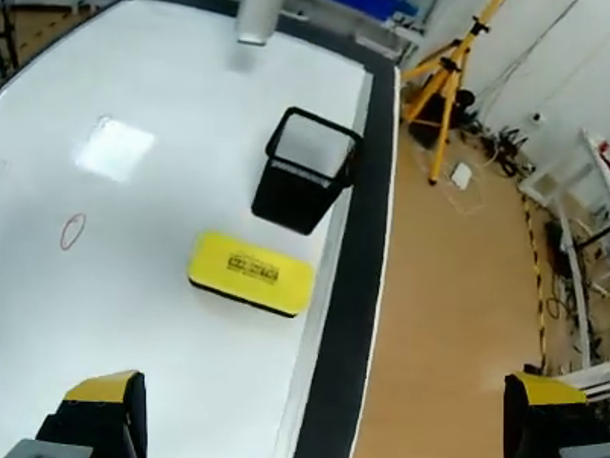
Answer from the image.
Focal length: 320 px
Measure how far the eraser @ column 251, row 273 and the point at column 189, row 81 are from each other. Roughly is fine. In the real scene, the eraser @ column 251, row 273 and the point at column 189, row 81 are separated by 318 millimeters, point to point.
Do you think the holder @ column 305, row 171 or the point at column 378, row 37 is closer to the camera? The holder @ column 305, row 171 and the point at column 378, row 37 differ in depth, and the closer of them is the holder @ column 305, row 171.
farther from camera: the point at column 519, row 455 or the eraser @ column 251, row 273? Of the point at column 519, row 455 and the eraser @ column 251, row 273, the more distant from the viewpoint is the eraser @ column 251, row 273.
